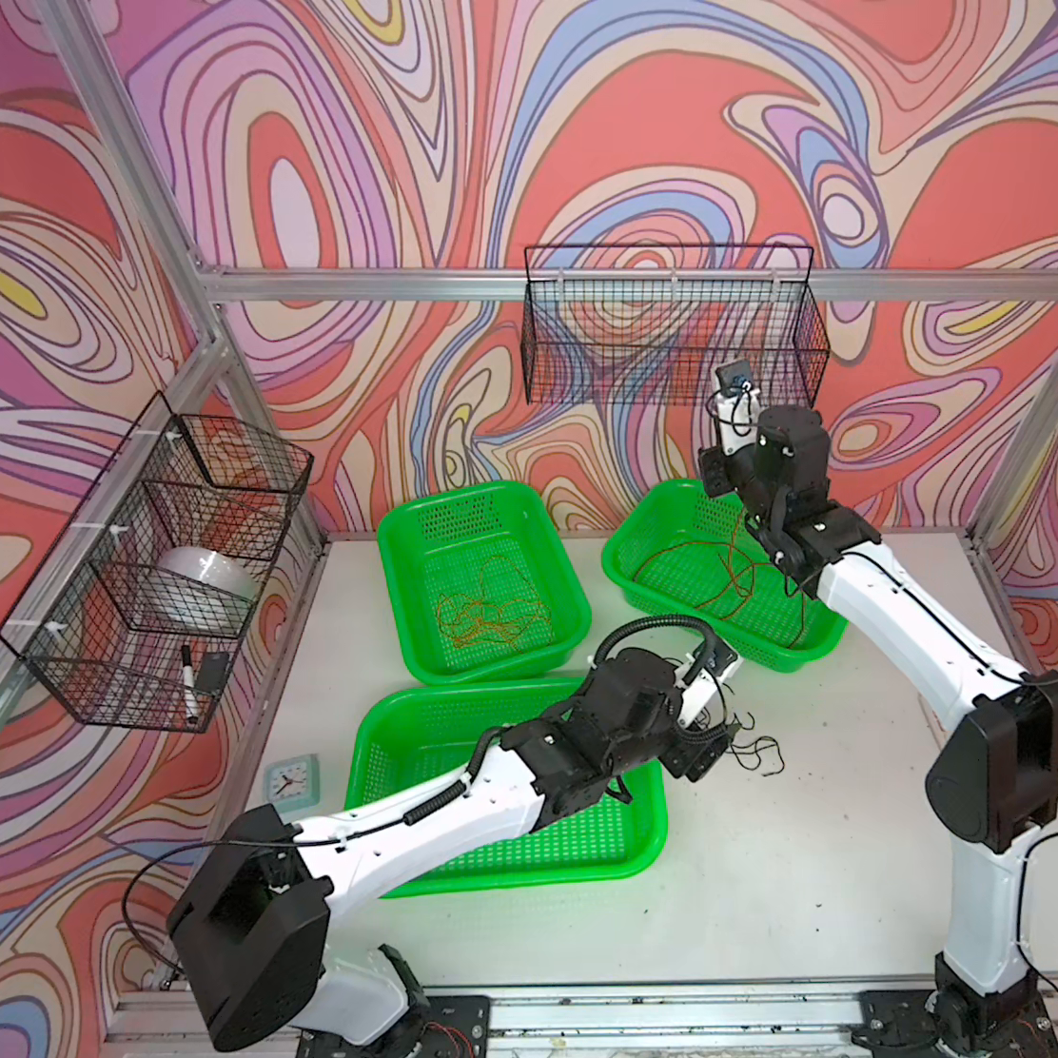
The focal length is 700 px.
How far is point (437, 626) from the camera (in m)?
1.096
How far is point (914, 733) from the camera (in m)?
0.994
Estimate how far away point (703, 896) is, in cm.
84.8
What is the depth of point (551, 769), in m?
0.565
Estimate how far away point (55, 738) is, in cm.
69.3
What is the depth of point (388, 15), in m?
0.735
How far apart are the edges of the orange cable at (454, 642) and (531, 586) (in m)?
0.156
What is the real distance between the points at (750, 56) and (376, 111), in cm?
42.7
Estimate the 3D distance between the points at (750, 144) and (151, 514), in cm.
82.1
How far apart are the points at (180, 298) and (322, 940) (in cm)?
85.7
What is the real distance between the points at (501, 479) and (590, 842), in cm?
62.3
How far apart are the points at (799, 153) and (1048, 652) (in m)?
0.816
